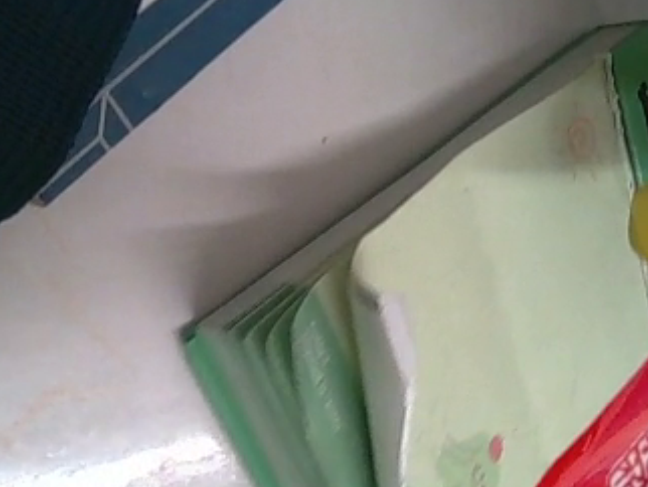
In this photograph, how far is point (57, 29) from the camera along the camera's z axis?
118mm

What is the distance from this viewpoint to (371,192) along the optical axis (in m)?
0.18

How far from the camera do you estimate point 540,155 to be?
0.615 ft

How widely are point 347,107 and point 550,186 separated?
56 mm

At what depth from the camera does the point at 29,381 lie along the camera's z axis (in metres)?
0.13

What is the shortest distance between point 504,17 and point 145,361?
119 mm

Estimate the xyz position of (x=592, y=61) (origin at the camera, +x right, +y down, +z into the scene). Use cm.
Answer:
(6.5, -4.4, 20.0)

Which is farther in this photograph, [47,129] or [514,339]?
[514,339]

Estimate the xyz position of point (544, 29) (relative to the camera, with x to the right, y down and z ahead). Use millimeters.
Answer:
(55, -54, 206)

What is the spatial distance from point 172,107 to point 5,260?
0.04 m

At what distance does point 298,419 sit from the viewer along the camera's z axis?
146 mm

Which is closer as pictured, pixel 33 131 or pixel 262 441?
pixel 33 131

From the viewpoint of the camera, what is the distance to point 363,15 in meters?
0.17

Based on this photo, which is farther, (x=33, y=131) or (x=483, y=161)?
(x=483, y=161)

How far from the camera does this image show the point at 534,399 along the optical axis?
20.4 cm

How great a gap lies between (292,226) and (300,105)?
0.03 metres

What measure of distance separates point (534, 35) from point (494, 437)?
0.10 metres

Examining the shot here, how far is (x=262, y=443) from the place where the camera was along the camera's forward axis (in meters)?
0.16

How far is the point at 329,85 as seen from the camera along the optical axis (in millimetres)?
166

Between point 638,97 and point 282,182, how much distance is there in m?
0.10

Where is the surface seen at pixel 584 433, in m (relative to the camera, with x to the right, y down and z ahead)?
(0.073, 0.054, 0.228)
